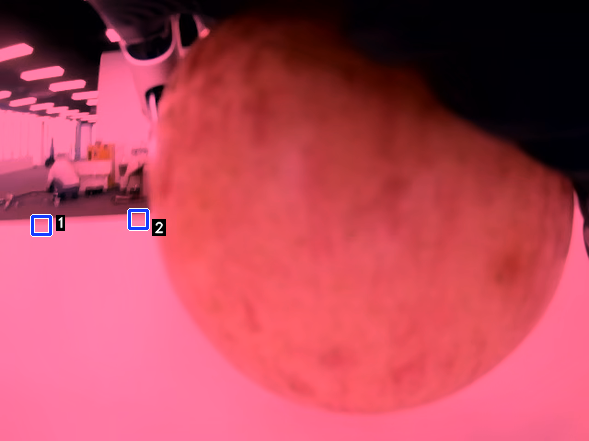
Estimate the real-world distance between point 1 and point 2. 15.6 cm
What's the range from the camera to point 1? 44.8 cm
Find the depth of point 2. 47.6 cm
